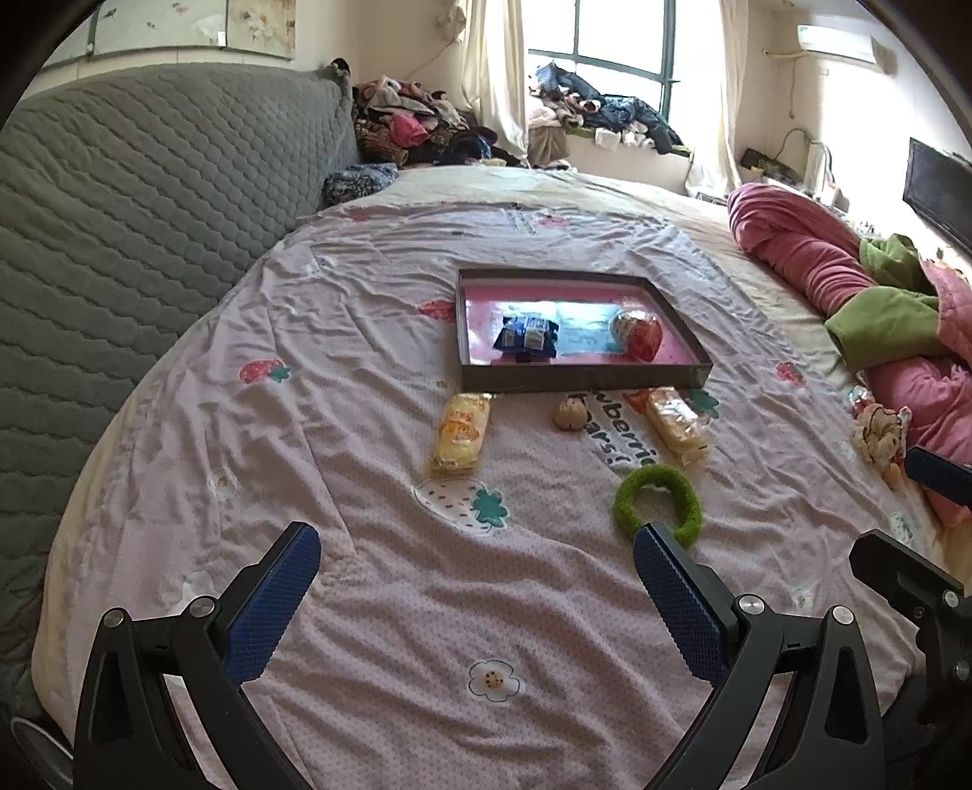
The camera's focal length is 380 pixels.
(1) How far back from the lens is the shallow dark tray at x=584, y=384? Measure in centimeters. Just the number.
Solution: 39.6
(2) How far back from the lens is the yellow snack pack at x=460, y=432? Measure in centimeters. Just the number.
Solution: 31.5
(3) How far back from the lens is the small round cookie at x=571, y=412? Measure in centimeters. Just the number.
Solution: 35.3
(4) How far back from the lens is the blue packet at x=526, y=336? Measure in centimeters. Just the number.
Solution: 41.2
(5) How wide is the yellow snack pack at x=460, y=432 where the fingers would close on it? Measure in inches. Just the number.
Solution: 1.6
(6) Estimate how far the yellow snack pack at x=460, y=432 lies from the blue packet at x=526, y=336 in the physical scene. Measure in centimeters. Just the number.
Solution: 15.7
